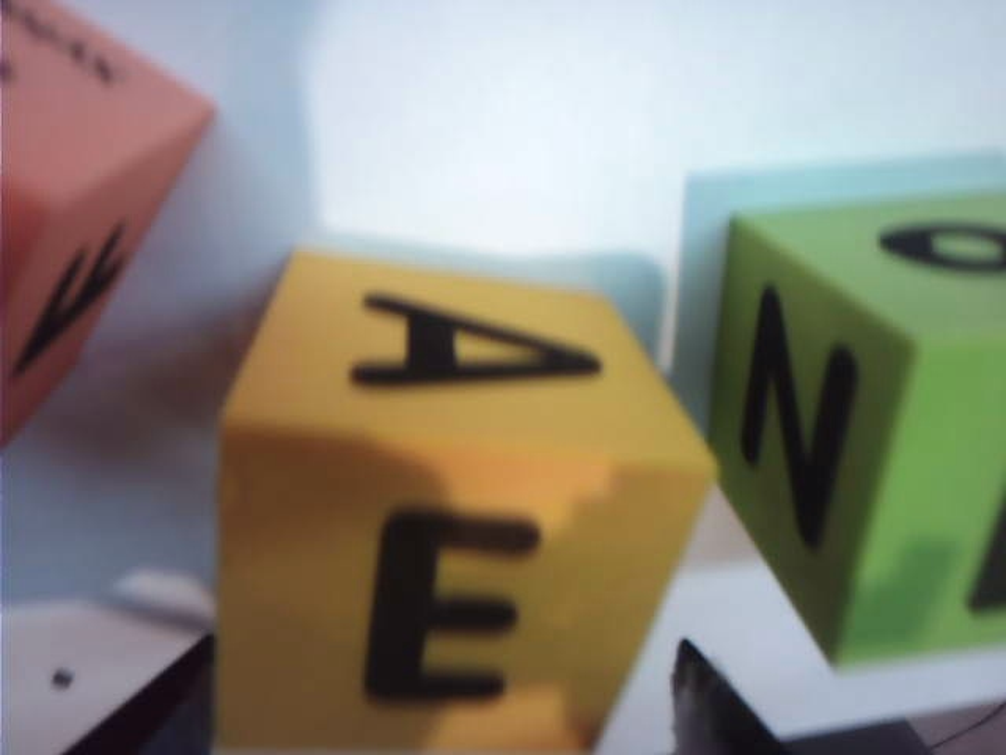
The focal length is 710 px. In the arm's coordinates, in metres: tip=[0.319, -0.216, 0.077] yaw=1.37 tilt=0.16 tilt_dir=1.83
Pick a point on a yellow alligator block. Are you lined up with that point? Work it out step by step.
Yellow alligator block: at (456, 504)
Where the gripper would land: (446, 665)
Gap right in the image ≈ 0.002 m
Gap up in the image ≈ 0.032 m
Image right, in the arm's axes = (cos(yaw), sin(yaw)) = (cos(1.37), sin(1.37)) = (0.199, 0.980)
Image up, in the arm's axes = (-sin(yaw), cos(yaw)) = (-0.980, 0.199)
Move = gap right * image right + gap up * image up = 0.002 * (0.199, 0.980) + 0.032 * (-0.980, 0.199) = (-0.031, 0.008) m
New position = tip + move = (0.319, -0.216) + (-0.031, 0.008) = (0.288, -0.208) m
Distance to move = sqrt((-0.031)^2 + 0.008^2) = 0.032 m
Lined up (within 0.02 m)? 0.032 >= 0.02, so no
